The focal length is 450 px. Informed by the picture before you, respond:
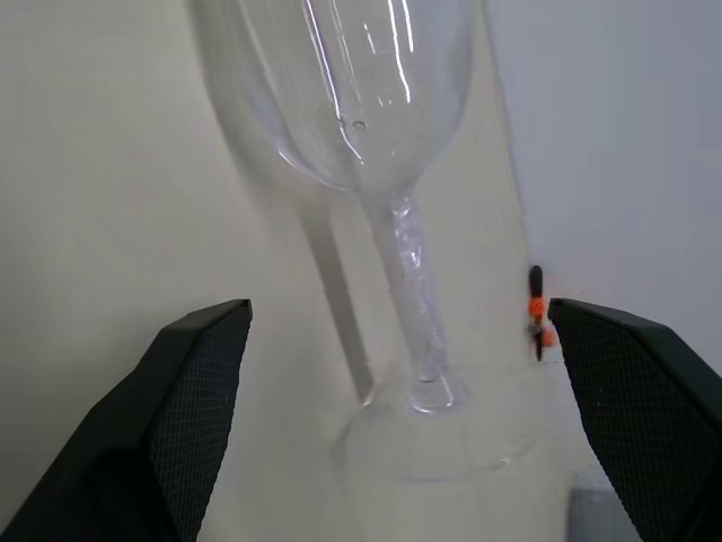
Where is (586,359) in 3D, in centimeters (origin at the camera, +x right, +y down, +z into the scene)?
(4.5, 1.7, 8.7)

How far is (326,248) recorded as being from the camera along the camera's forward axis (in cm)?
17.0

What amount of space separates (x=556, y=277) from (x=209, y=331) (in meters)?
0.633

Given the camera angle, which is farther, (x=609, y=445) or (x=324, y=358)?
(x=324, y=358)

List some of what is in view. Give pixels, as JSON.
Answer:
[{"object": "stem", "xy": [407, 283]}]

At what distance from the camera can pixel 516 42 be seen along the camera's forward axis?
0.513 m

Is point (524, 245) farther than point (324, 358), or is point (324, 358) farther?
point (524, 245)

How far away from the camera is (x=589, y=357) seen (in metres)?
0.085

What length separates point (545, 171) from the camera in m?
0.577

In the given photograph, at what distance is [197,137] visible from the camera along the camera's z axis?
125 mm

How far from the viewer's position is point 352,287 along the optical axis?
0.183m

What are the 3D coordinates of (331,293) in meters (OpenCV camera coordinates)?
(-0.010, 0.008, 0.171)

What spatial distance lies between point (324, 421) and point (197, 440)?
9.7cm

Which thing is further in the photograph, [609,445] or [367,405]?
[367,405]

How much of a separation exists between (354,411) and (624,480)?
117 mm

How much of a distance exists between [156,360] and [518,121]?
0.575 m

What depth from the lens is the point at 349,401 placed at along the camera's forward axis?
0.580 feet

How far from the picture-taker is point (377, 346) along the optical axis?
0.640 feet
